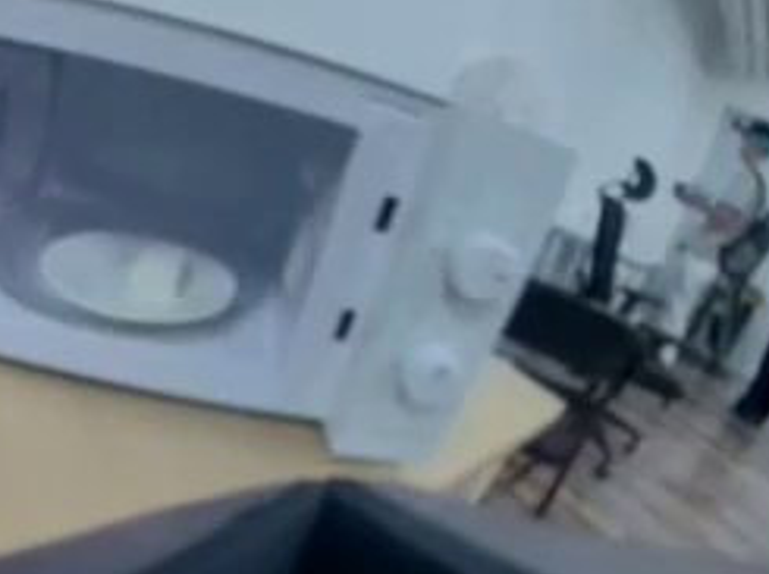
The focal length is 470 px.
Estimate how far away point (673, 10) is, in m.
2.51
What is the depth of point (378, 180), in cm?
27.3
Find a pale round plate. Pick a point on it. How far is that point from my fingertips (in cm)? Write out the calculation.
Where the fingertips would meet: pixel (352, 463), depth: about 11.0 cm
Pale round plate: pixel (142, 277), depth: about 33.7 cm
Forward = object depth - fingertip depth = 33.7 - 11.0 = 22.7 cm
Right of the fingertips: about -13.9 cm
Down from the fingertips: about -3.0 cm
Distance = sqrt(forward^2 + right^2 + down^2) = sqrt(22.7^2 + (-13.9)^2 + (-3.0)^2) = 26.8 cm
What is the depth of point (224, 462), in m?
0.29
